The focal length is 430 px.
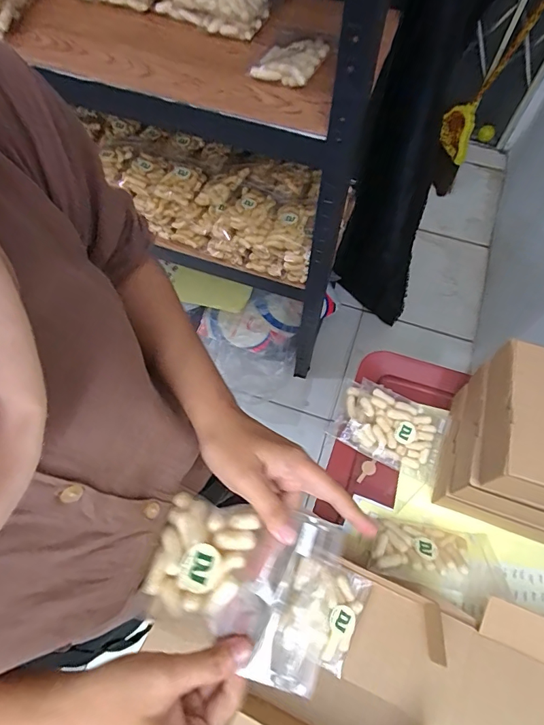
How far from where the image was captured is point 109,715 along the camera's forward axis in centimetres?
22.7

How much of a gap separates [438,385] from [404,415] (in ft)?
0.278

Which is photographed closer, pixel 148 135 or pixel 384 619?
pixel 384 619

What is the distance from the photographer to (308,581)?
47.4cm

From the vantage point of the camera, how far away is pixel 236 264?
3.051 feet

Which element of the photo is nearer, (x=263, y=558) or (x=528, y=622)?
(x=263, y=558)

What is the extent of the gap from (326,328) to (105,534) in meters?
1.303

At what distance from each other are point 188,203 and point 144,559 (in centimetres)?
74.5

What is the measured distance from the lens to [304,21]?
71.1 centimetres

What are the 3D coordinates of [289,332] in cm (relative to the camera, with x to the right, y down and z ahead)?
(5.3, -9.0, 129.6)

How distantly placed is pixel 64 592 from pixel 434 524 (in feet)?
1.468

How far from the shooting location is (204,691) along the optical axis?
0.260m

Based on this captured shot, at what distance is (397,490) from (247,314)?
835 millimetres

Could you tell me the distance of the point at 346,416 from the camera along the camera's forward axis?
1.889ft

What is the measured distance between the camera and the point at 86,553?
0.850ft

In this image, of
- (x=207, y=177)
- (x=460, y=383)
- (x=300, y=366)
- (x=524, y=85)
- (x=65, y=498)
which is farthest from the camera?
(x=524, y=85)

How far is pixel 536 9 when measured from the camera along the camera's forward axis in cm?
132.8

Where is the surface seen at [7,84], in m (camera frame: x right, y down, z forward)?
(-0.123, -0.128, 0.197)

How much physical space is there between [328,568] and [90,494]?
33.2 cm

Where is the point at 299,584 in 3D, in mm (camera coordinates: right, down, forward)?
(31, 248, 475)

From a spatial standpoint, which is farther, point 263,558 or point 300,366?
point 300,366

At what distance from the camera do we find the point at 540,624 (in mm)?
434

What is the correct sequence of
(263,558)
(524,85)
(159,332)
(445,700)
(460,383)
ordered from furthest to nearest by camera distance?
(524,85), (460,383), (445,700), (159,332), (263,558)
